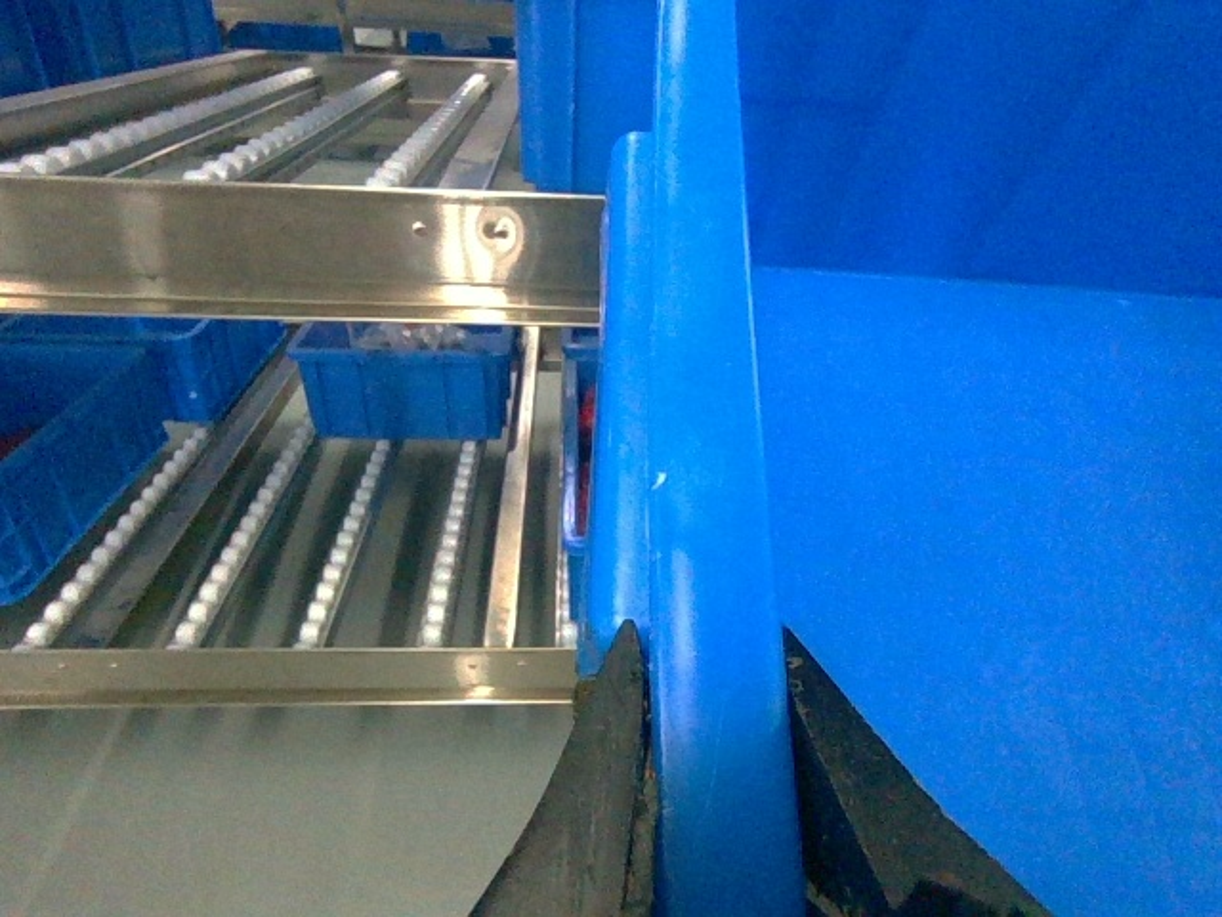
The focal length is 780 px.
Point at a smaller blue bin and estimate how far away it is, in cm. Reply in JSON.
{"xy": [363, 392], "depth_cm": 120.3}
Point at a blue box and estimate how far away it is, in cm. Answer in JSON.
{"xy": [210, 358], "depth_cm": 123.0}
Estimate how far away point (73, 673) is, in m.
0.925
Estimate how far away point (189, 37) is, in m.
1.131
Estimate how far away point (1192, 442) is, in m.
0.288
